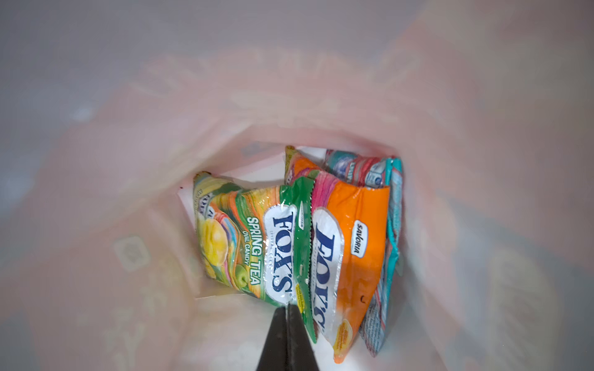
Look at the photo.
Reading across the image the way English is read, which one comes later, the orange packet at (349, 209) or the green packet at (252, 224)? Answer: The orange packet.
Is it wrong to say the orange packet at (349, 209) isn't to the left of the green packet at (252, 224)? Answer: No.
